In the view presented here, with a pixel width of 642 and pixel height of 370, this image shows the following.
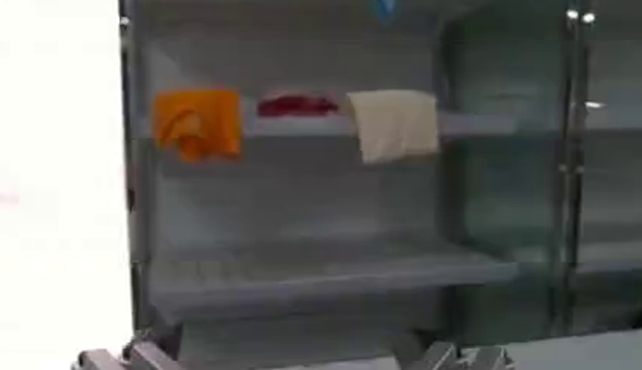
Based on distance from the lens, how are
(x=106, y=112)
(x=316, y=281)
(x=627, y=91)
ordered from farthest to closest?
(x=627, y=91) → (x=106, y=112) → (x=316, y=281)

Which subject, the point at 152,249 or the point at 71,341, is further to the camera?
the point at 71,341

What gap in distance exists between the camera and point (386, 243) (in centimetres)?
148.8

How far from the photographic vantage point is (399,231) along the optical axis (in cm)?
161.6

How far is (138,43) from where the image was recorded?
1368 millimetres

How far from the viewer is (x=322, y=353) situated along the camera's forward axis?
154.8 cm

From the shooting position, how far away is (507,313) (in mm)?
1404

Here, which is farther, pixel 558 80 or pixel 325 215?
pixel 325 215

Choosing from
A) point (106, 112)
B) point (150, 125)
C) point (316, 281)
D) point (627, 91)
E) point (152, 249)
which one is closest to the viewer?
point (150, 125)

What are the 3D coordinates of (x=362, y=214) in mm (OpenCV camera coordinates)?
(121, 90, 1575)

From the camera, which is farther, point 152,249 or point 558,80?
point 152,249

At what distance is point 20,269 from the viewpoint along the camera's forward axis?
4.930ft

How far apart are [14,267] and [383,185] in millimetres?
1201

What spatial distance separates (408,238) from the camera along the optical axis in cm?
155.8

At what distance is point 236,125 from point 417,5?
2.261 feet

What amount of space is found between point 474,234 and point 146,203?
0.960m

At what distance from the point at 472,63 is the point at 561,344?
40.80 inches

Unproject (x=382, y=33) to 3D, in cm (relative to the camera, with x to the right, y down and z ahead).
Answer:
(17.8, -45.6, 158.1)

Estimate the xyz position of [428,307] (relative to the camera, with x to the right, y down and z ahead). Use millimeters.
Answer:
(333, 389, 1639)

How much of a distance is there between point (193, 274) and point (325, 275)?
0.310 metres

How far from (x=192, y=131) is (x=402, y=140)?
1.558 ft

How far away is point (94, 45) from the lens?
150.5 cm

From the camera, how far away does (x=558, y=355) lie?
63.8 cm
